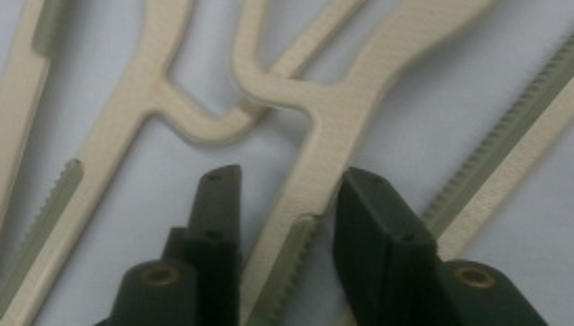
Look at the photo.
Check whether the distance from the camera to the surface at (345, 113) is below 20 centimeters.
Yes
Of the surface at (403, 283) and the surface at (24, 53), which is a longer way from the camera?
The more distant is the surface at (24, 53).
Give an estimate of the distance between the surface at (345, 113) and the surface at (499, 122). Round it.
Roughly 4 centimeters in a straight line.
